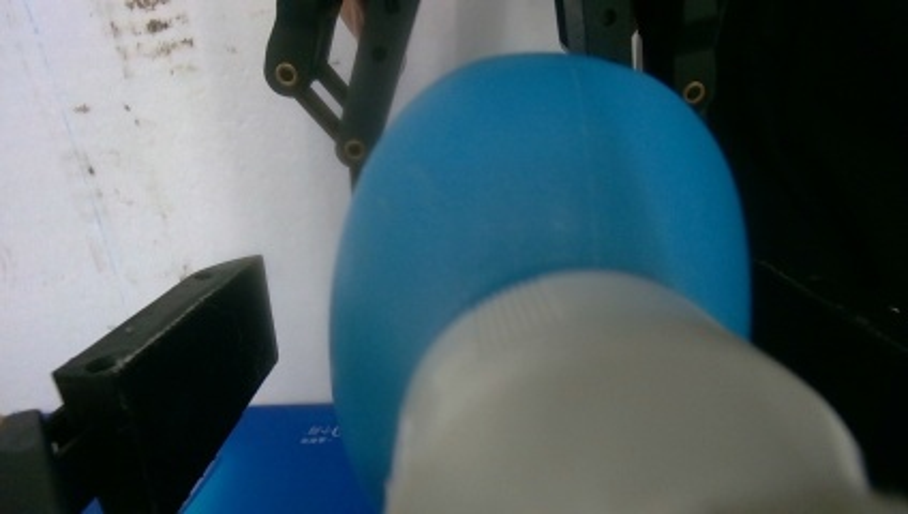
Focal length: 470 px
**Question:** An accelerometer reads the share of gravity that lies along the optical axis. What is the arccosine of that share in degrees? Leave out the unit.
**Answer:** 17

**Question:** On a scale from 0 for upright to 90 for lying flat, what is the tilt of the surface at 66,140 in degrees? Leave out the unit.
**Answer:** 90

